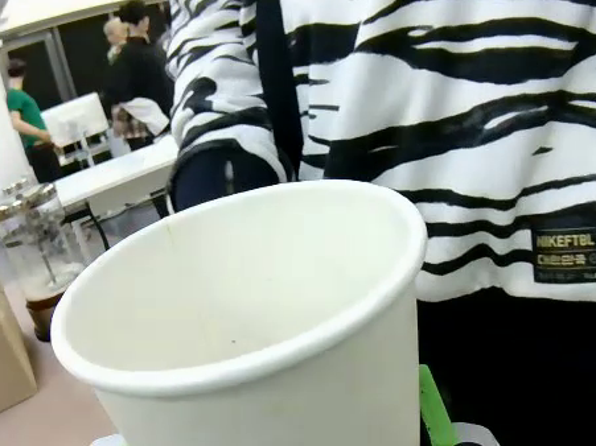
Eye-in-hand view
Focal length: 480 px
Q1. Which is nearer to the camera, would you say: the spot at x=25, y=379 or the spot at x=58, y=442? Answer in a sentence.
A1. Of the spot at x=58, y=442 and the spot at x=25, y=379, the one nearer the lens is the spot at x=58, y=442.

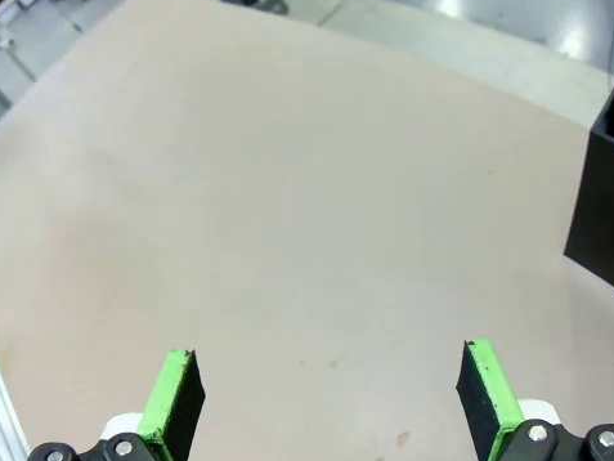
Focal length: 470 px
Q2. Which is nearer to the camera, would you say: the spot at x=403, y=31 or the spot at x=258, y=439? Answer in a sentence.
A2. Of the spot at x=258, y=439 and the spot at x=403, y=31, the one nearer the lens is the spot at x=258, y=439.

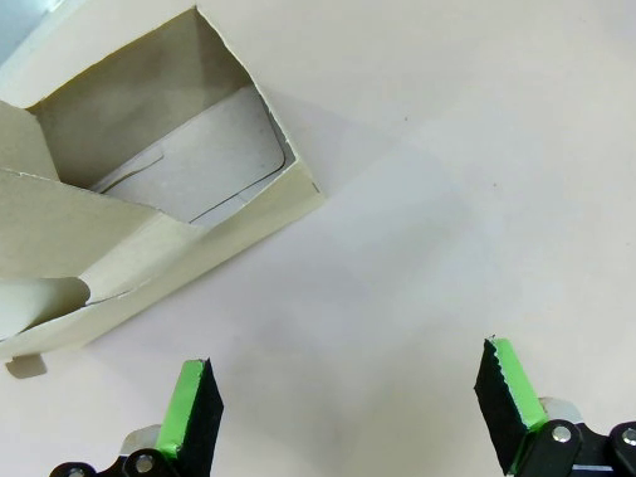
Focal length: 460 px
Q3. Which is nearer to the camera, would you say: the spot at x=586, y=125 or the spot at x=629, y=456? Answer in a sentence.
A3. Of the spot at x=629, y=456 and the spot at x=586, y=125, the one nearer the lens is the spot at x=629, y=456.

